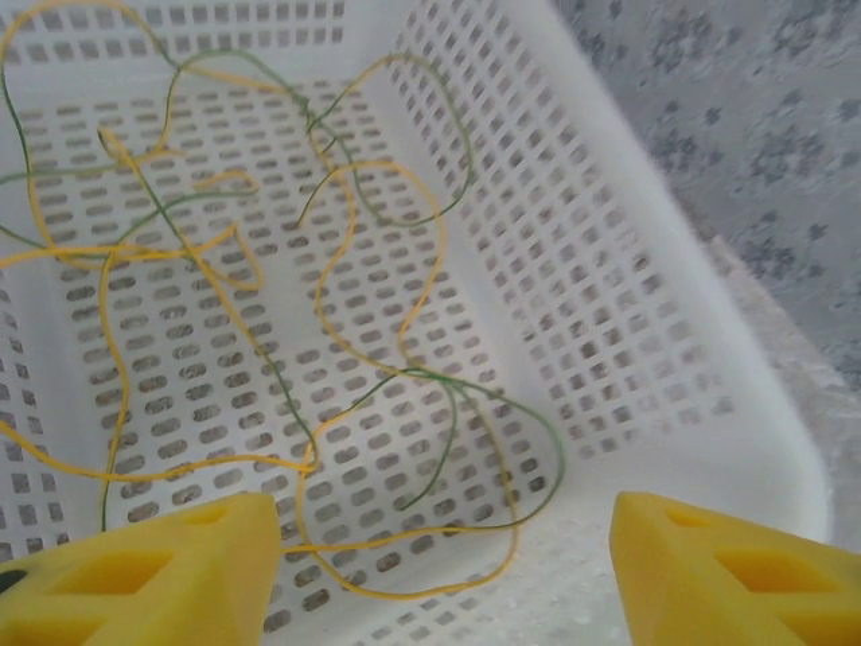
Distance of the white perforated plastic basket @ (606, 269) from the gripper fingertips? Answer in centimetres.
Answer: 15.8 centimetres from the fingertips.
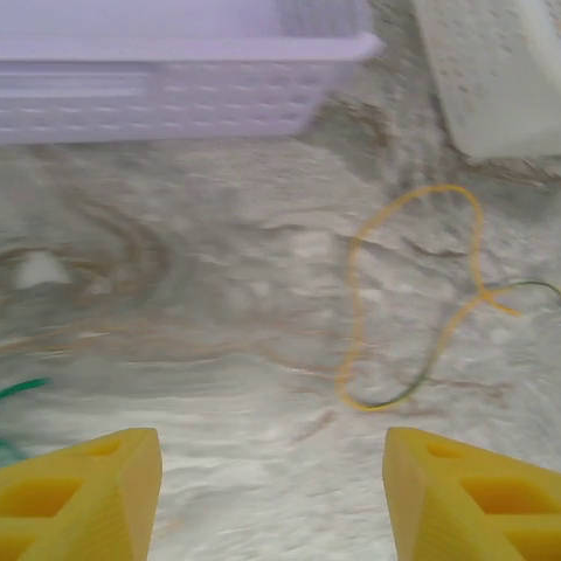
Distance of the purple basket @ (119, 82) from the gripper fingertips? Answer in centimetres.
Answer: 15.1 centimetres from the fingertips.
